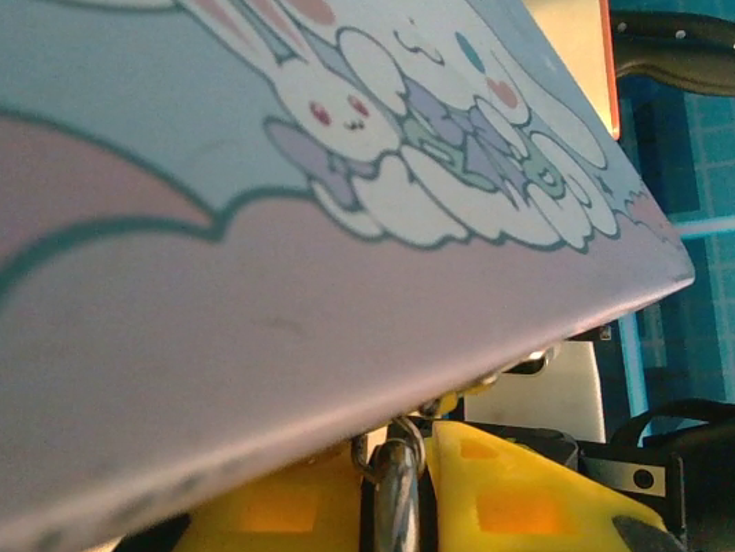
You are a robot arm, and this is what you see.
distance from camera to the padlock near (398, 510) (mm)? Close to 63 mm.
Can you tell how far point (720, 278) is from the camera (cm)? The camera is 55 cm from point (720, 278).
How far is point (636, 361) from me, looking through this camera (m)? I'd estimate 0.58 m.
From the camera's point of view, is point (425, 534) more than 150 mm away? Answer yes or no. No
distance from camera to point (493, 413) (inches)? Looks like 8 in.
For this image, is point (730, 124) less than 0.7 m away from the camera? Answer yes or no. Yes
